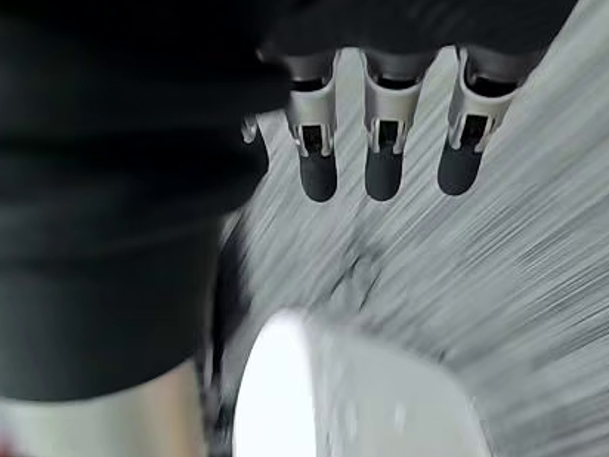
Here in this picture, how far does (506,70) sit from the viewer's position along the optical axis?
0.368ft

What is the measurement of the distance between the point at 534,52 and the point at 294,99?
0.072 meters

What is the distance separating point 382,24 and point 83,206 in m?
0.047

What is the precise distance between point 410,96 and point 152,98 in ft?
0.344

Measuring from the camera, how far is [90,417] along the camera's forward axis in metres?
0.079

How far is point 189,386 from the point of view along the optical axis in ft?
0.292

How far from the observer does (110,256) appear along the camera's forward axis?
0.205 feet

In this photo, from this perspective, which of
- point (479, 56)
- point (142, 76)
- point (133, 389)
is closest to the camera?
point (142, 76)

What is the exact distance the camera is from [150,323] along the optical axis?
0.240 feet

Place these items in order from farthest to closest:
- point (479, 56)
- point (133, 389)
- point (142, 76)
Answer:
point (479, 56) → point (133, 389) → point (142, 76)

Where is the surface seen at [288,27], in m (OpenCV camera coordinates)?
(-0.002, -0.027, 0.066)

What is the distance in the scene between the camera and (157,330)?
0.246 feet

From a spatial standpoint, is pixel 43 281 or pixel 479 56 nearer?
pixel 43 281

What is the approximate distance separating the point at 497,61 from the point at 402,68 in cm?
2.5

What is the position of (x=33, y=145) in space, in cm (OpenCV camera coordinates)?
(-2.8, -0.8, 5.2)

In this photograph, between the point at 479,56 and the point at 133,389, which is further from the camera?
the point at 479,56

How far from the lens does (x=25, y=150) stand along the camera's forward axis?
0.052 metres

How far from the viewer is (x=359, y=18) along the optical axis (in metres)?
0.067

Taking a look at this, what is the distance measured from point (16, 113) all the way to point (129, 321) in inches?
1.32

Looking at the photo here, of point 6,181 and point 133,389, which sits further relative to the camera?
point 133,389

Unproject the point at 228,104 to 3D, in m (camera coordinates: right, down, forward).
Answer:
(-0.009, -0.015, 0.061)

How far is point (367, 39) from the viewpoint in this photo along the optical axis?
0.071m

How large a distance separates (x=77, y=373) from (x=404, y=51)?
7.4cm
